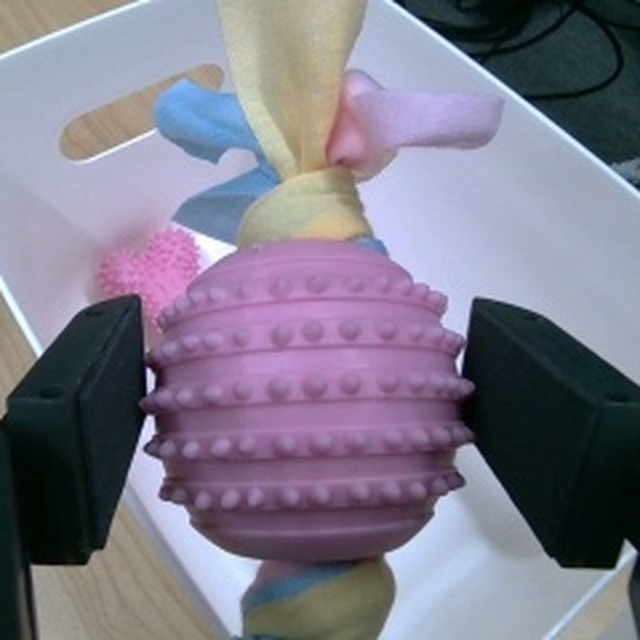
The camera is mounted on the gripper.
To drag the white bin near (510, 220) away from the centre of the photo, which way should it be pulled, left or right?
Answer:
right
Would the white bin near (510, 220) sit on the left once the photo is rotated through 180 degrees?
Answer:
yes
